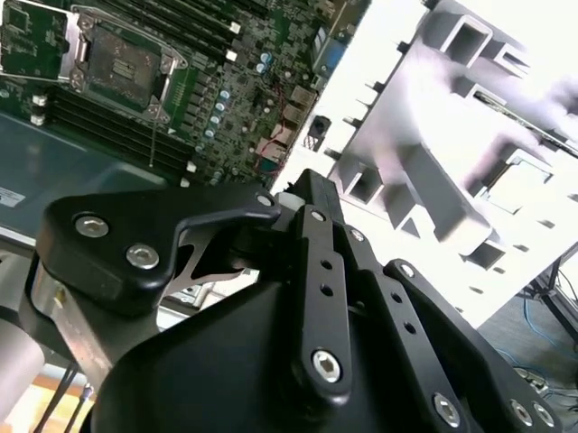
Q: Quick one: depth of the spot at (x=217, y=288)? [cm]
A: 25.9 cm.
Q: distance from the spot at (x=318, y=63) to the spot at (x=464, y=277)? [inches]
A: 14.6 in.
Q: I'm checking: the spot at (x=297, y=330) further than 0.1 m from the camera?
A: No.
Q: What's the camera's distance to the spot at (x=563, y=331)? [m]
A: 1.665 m.
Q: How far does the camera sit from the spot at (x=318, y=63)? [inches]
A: 8.3 in.
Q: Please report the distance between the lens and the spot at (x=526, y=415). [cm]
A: 7.6 cm.
